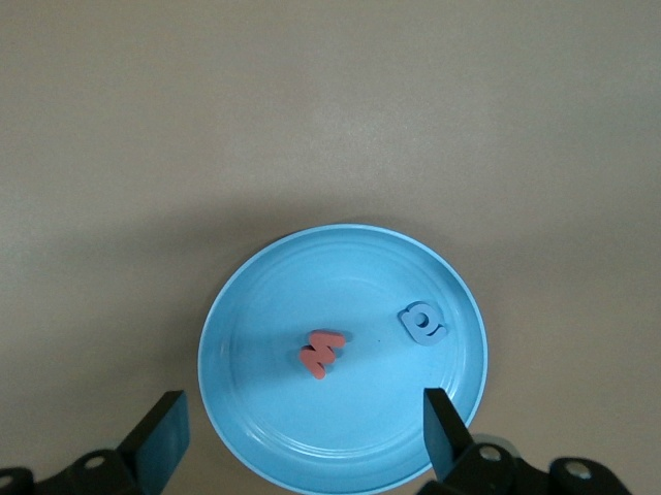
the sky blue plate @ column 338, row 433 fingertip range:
155 mm
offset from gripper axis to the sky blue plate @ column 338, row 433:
right by 16 mm, down by 93 mm
